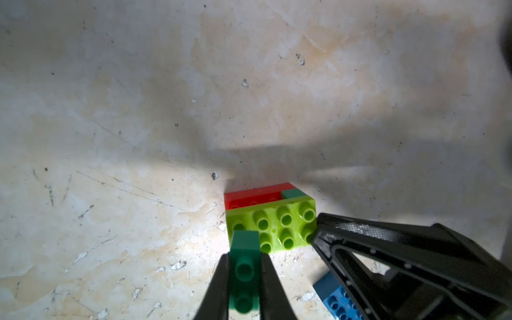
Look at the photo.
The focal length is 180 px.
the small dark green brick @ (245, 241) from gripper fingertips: 1.3 cm
